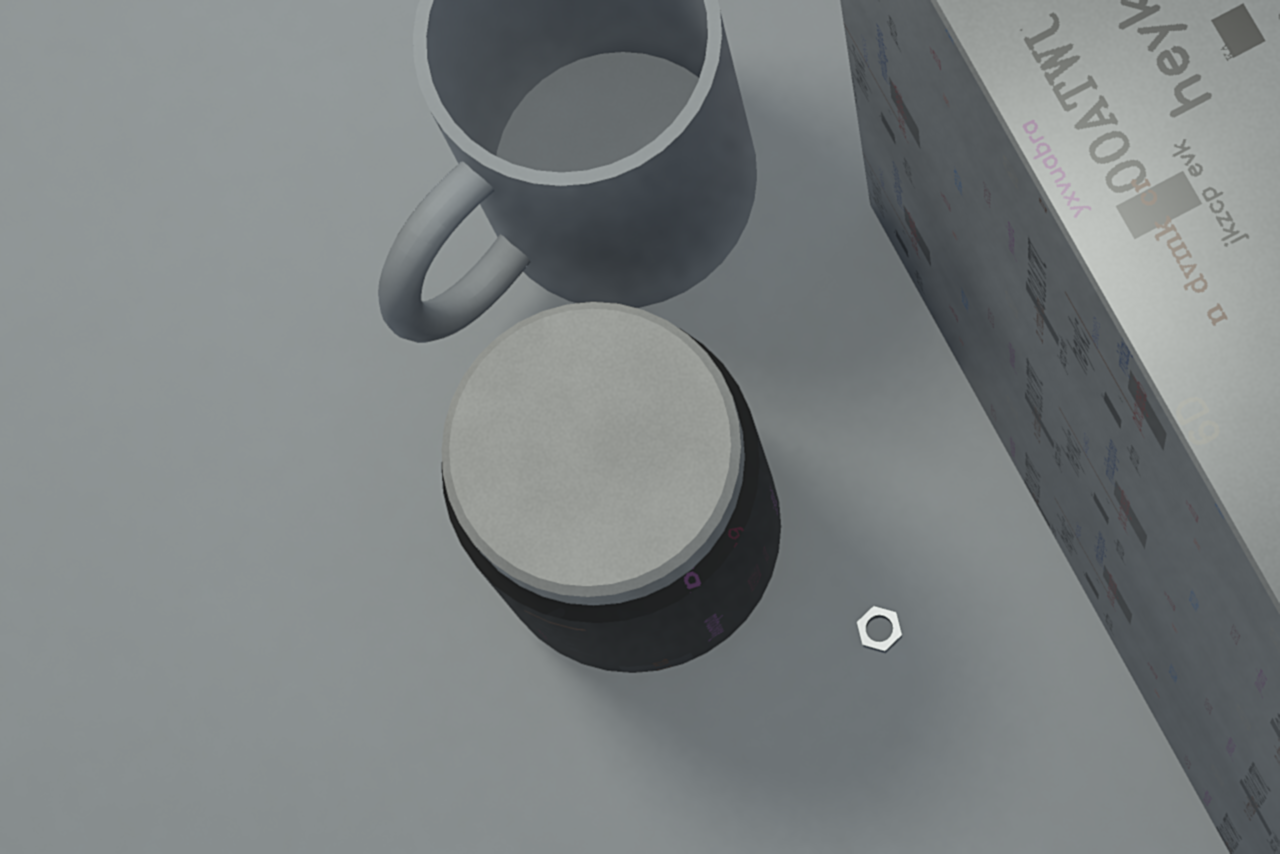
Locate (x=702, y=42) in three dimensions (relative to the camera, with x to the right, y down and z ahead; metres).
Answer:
(0.015, -0.092, 0.862)

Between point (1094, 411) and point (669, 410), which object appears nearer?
point (1094, 411)

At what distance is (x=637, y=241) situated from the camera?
840mm

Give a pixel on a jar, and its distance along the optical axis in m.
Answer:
(611, 486), 0.783 m

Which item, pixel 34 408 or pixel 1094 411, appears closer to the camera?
pixel 1094 411

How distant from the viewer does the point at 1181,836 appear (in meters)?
0.85

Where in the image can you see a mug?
[572,119]

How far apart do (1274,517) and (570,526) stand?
221mm

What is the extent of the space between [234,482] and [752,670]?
138 mm

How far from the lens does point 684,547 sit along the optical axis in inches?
30.64

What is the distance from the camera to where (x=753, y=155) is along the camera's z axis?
89.0 centimetres

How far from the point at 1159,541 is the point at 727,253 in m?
0.23

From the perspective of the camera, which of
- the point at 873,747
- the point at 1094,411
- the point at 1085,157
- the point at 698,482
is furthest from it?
the point at 873,747

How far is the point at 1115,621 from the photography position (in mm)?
836

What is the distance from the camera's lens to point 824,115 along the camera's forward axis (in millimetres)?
902

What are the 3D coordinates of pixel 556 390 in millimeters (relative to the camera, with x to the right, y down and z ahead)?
(-18, -8, 789)

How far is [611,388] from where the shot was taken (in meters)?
0.79

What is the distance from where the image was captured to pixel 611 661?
2.803 feet

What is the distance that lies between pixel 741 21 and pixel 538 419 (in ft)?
0.54
